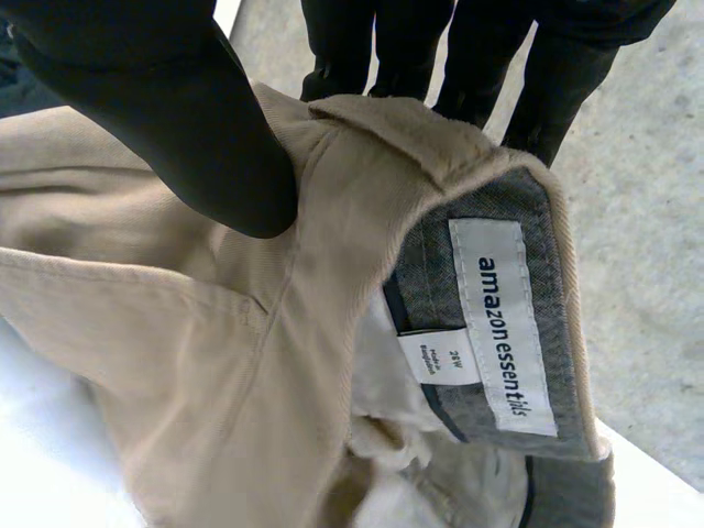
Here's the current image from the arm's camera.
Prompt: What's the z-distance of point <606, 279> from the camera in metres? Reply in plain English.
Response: Point <606, 279> sits about 0.592 m away.

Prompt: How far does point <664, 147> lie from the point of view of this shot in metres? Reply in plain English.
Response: 0.542 m from the camera.

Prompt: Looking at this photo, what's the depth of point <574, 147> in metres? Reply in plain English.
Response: Point <574, 147> sits about 0.596 m away.

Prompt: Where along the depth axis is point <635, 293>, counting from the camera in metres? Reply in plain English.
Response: Maybe 0.577 m.

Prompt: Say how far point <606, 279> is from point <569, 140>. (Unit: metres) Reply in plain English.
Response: The distance is about 0.200 m.

